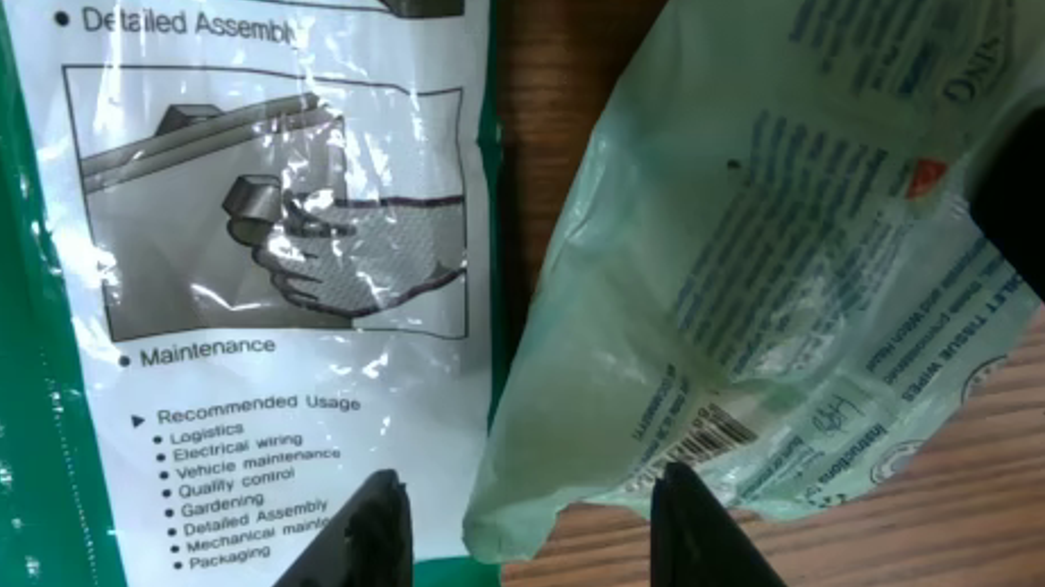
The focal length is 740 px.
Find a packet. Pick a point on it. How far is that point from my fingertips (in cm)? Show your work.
Where the fingertips would meet: at (527, 509), depth ≈ 9.5 cm
Packet: at (783, 307), depth ≈ 9.7 cm
Ahead = object depth - fingertip depth = 9.7 - 9.5 = 0.2 cm
Right of the fingertips ≈ 3.4 cm
Down from the fingertips ≈ -2.6 cm
Distance = √(ahead² + right² + down²) = √(0.2² + 3.4² + (-2.6)²) = 4.3 cm
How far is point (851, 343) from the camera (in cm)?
10.1
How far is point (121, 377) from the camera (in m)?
0.10
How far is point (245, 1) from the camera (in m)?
0.08
